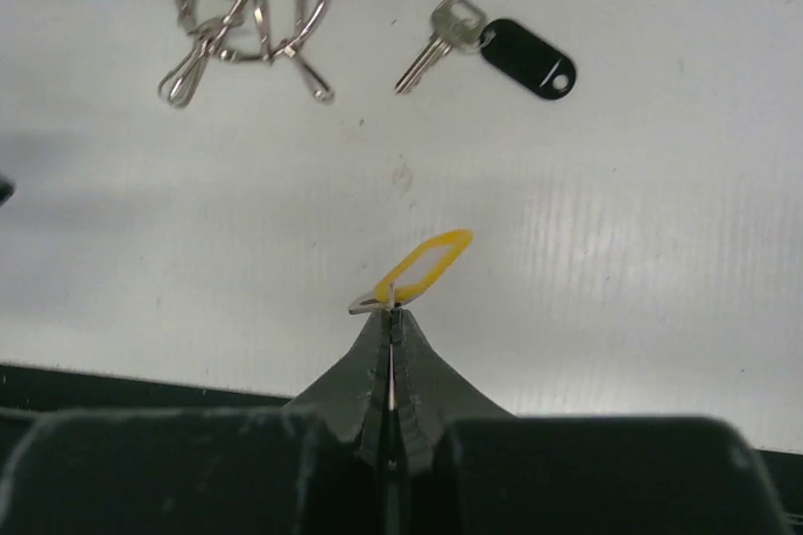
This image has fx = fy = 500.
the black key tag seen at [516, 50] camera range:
228 millimeters.
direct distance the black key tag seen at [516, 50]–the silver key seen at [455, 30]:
30 millimeters.
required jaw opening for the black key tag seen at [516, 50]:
22 millimeters.
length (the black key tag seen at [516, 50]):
48 millimeters.
